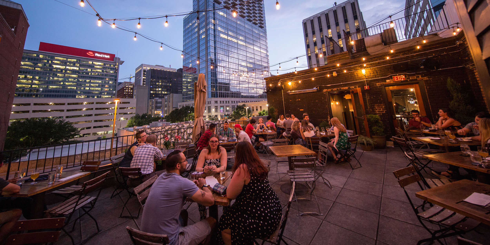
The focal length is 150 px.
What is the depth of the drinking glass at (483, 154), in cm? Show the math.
Endpoints: (481, 146), (484, 161)
Actual size ≈ 24.6 cm
Size in the image = √((484 − 481)² + (161 − 146)²) = 15 px
Depth = focal length × actual size / size in the image = 150 × 24.6 / 15 = 246.0 cm
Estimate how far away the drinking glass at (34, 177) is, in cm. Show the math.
Endpoints: (37, 169), (31, 184)
Actual size ≈ 29.0 cm
Size in the image = √((37 − 31)² + (184 − 169)²) = 16 px
Depth = focal length × actual size / size in the image = 150 × 29.0 / 16 = 271.9 cm
